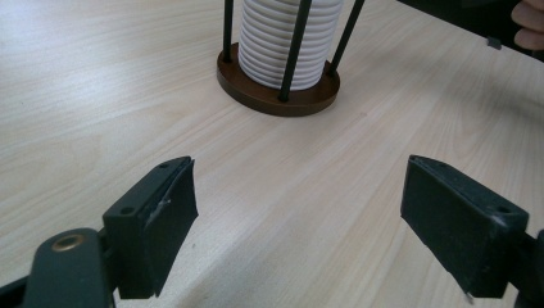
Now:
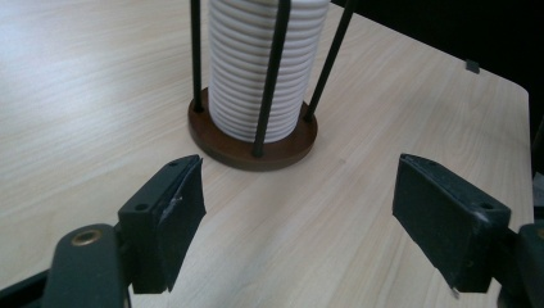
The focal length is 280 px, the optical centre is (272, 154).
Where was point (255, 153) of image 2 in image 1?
[282, 98]
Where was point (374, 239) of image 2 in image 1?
[395, 179]
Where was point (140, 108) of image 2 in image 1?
[171, 59]
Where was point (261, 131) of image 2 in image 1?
[289, 72]
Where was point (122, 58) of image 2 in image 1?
[152, 17]
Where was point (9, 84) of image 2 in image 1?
[52, 32]
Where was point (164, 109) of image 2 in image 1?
[194, 61]
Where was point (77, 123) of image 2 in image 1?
[115, 67]
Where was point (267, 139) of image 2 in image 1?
[293, 87]
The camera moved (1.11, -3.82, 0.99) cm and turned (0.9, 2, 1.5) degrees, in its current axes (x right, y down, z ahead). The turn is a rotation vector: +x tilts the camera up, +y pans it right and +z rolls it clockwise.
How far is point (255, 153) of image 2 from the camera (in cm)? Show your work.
Match in image 1: (282, 98)
Lens distortion: small
Without the rotation = (282, 98) rotated by (-0.9, -2, -1.5) degrees = (271, 102)
Shift in y = 102 − 153 = -51 px
Pixels from centre = 102 − 154 = -52 px
Depth = (focal length × move down − pixels from centre × move ahead) / shift = (280 × (-3.82) − (-52) × 0.99) / (-51) = (-1069.6 − (-51.48)) / (-51) = -1018.12 / (-51) = 20.0 cm
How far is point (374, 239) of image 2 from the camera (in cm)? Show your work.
Match in image 1: (395, 179)
Lens distortion: small
Without the rotation = (395, 179) rotated by (-0.9, -2, -1.5) degrees = (384, 180)
Shift in y = 180 − 239 = -59 px
Pixels from centre = 180 − 154 = 26 px
Depth = (focal length × move down − pixels from centre × move ahead) / shift = (280 × (-3.82) − 26 × 0.99) / (-59) = (-1069.6 − 25.74) / (-59) = -1095.34 / (-59) = 18.6 cm
